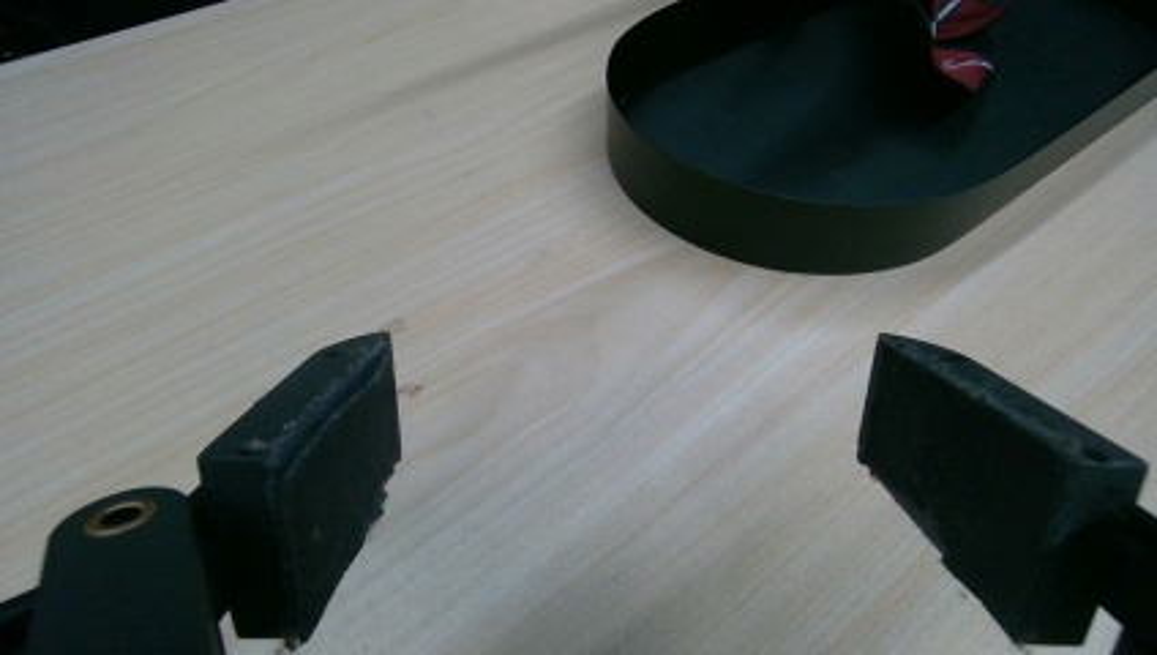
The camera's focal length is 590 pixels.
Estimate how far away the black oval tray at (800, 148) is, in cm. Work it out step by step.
Actual size ≈ 18.4 cm
Edge pixels: (609, 136), (1095, 136)
Size in the image = 1095 − 609 = 486 px
Distance from the camera = focal length × actual size ÷ size in the image = 590 × 18.4 ÷ 486 = 22.3 cm
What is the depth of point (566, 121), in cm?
26.6
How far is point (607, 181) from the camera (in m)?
0.238
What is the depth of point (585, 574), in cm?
14.5
